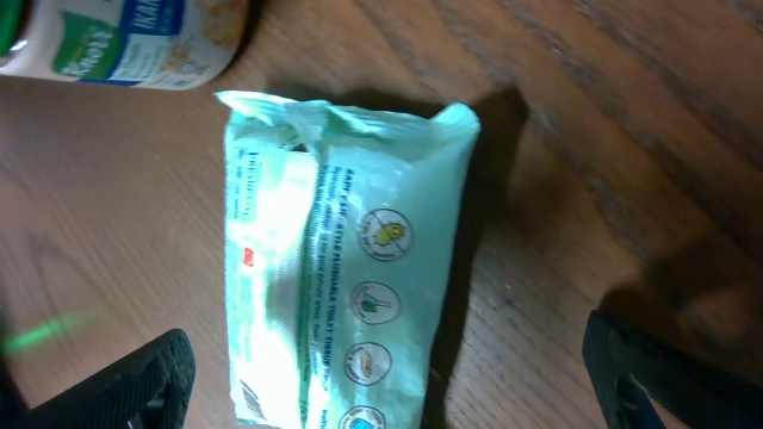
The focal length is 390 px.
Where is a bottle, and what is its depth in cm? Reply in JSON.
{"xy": [141, 43], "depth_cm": 10.6}
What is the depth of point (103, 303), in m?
0.214
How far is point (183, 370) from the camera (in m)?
0.091
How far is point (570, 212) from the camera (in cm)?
9.4
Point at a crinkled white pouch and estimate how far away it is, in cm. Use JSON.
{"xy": [342, 209], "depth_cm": 9.1}
